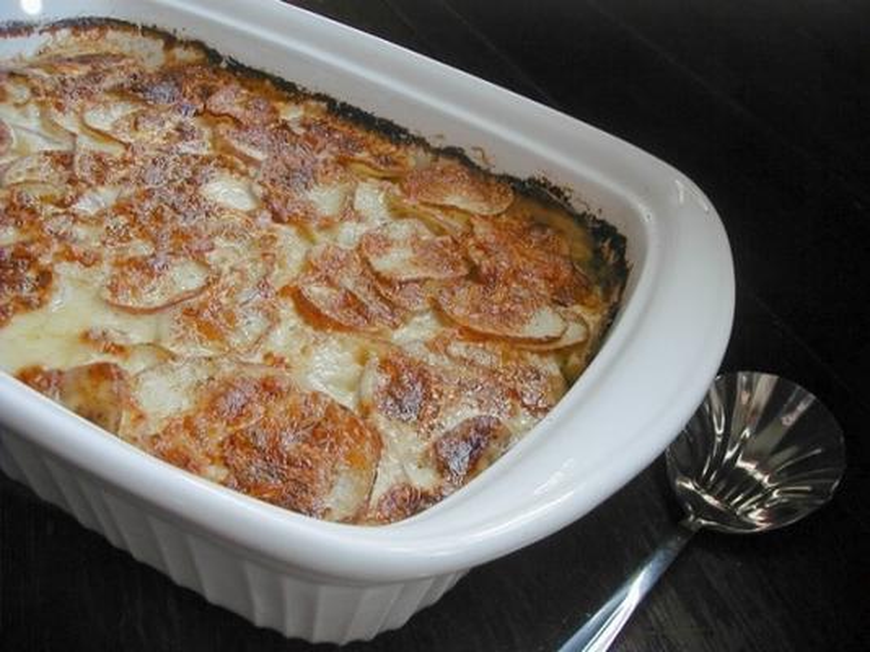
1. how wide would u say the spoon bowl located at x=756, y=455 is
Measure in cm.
roughly 6.6 centimeters
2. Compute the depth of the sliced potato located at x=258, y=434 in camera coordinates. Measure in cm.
Approximately 44.4 centimeters.
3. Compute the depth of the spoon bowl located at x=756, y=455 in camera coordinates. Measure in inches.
The depth is 20.4 inches.
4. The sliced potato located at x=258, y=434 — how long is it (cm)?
around 8.4 centimeters
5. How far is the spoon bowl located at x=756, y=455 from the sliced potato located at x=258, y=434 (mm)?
Looks like 196 millimeters.
